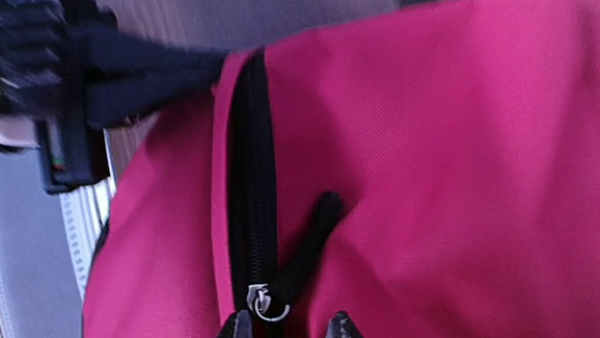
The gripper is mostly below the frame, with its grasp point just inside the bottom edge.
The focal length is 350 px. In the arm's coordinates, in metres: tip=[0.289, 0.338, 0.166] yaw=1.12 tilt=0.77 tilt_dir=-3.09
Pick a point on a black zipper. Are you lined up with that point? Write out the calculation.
Black zipper: at (269, 290)
Spot straight below the gripper: (321, 305)
Offset right in the image ~ -0.018 m
Offset up in the image ~ 0.006 m
Image right, in the arm's axes = (cos(yaw), sin(yaw)) = (cos(1.12), sin(1.12)) = (0.436, 0.900)
Image up, in the arm's axes = (-sin(yaw), cos(yaw)) = (-0.900, 0.436)
Move = offset right * image right + offset up * image up = -0.018 * (0.436, 0.900) + 0.006 * (-0.900, 0.436) = (-0.013, -0.014) m
Target = tip + move = (0.289, 0.338) + (-0.013, -0.014) = (0.276, 0.324) m
Distance to move = sqrt((-0.013)**2 + (-0.014)**2) = 0.019 m
Lined up (within 0.02 m)? 0.019 < 0.02, so yes
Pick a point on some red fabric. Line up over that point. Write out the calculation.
Red fabric: at (454, 119)
Spot straight below the gripper: (321, 305)
Offset right in the image ~ 0.051 m
Offset up in the image ~ 0.064 m
Image right, in the arm's axes = (cos(yaw), sin(yaw)) = (cos(1.12), sin(1.12)) = (0.436, 0.900)
Image up, in the arm's axes = (-sin(yaw), cos(yaw)) = (-0.900, 0.436)
Move = offset right * image right + offset up * image up = 0.051 * (0.436, 0.900) + 0.064 * (-0.900, 0.436) = (-0.035, 0.074) m
Target = tip + move = (0.289, 0.338) + (-0.035, 0.074) = (0.254, 0.412) m
Distance to move = sqrt((-0.035)**2 + 0.074**2) = 0.082 m
Lined up before moving (within 0.02 m)? 0.082 >= 0.02, so no
